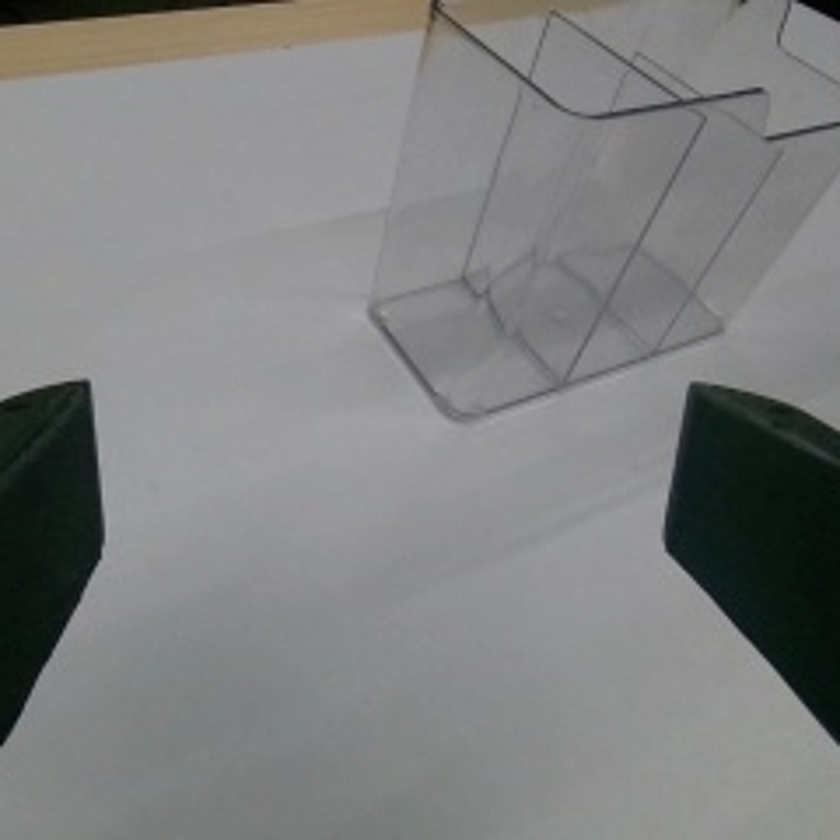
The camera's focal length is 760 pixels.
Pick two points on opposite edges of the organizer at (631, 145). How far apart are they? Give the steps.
Actual size ≈ 12.7 cm
Opposite edges: (390, 210), (806, 210)
Size in the image = 806 - 390 = 416 px
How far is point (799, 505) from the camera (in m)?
0.082
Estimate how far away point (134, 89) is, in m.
0.339
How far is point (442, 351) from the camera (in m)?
0.228
